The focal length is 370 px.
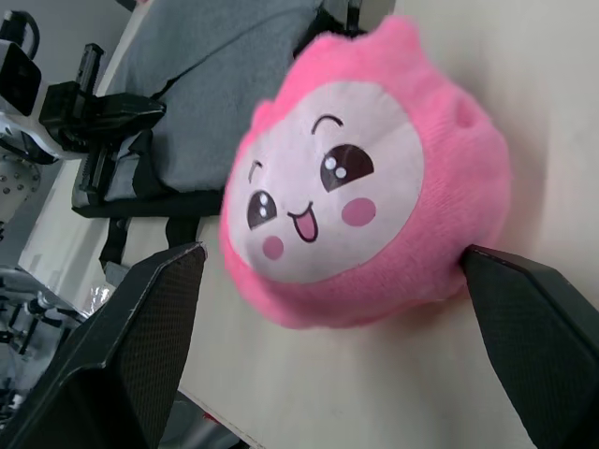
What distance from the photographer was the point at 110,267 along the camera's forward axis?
324 mm

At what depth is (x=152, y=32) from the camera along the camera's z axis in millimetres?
329

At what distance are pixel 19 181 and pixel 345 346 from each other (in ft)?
1.184

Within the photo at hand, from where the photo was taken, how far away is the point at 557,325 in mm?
64

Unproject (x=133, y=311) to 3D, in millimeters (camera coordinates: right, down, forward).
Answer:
(-28, 15, 64)

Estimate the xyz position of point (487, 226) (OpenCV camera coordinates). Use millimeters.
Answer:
(49, 0, 94)

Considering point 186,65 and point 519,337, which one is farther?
point 186,65

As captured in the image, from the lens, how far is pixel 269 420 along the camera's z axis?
0.492 feet

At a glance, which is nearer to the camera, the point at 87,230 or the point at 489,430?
the point at 489,430

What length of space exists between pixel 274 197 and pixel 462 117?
2.13 inches

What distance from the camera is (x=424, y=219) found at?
89mm

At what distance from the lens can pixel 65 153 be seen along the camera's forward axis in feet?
1.071

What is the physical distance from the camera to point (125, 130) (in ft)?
1.006

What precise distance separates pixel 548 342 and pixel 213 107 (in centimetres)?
20.3

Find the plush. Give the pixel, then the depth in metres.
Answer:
[365, 186], 0.093 metres

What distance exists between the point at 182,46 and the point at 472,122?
25.5 cm

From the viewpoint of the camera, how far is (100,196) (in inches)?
13.19
